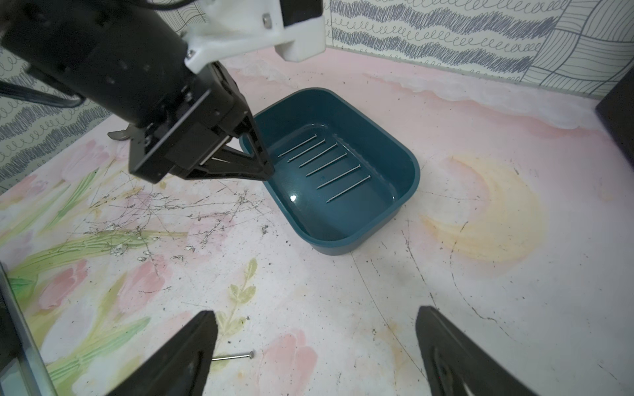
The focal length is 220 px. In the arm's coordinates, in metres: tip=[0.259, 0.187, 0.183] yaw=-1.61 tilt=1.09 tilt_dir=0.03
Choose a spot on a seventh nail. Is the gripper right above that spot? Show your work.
Seventh nail: pixel (233, 357)
Spot straight below the gripper: (334, 347)
Offset right in the picture ≈ -0.111 m
Offset up in the picture ≈ -0.009 m
Picture right, in the arm's axes = (cos(yaw), sin(yaw)) = (cos(-1.61), sin(-1.61)) = (-0.039, -0.999)
Picture up, in the arm's axes = (-sin(yaw), cos(yaw)) = (0.999, -0.039)
Move = offset right · picture right + offset up · picture up = -0.111 · (-0.039, -0.999) + (-0.009) · (0.999, -0.039) = (-0.005, 0.111) m
Goal = tip + move = (0.259, 0.187) + (-0.005, 0.111) = (0.254, 0.298) m
Length of the move = √((-0.005)² + 0.111²) = 0.111 m
Lined up (within 0.02 m)? 0.111 ≥ 0.02, so no
